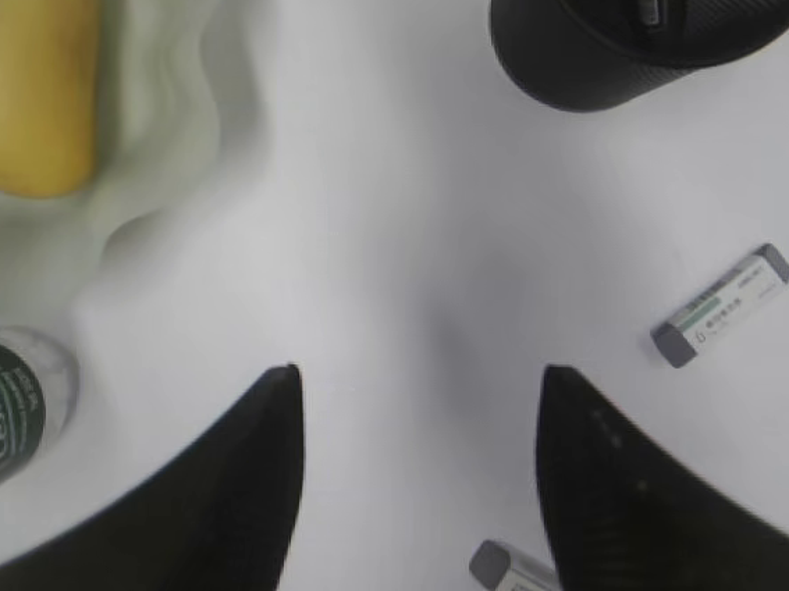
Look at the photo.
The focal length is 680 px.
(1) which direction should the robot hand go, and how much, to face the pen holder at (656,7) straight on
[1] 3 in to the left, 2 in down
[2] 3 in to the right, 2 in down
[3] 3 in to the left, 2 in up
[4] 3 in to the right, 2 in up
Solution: [4]
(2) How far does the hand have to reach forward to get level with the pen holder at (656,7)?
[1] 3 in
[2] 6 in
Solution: [2]
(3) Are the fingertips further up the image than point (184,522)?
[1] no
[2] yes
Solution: [2]
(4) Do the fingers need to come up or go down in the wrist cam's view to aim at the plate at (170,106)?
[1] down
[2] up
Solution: [2]
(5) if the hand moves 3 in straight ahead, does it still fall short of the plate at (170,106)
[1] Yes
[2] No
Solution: [1]
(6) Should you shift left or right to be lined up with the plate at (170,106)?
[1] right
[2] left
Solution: [2]
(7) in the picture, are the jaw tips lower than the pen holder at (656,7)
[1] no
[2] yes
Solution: [2]
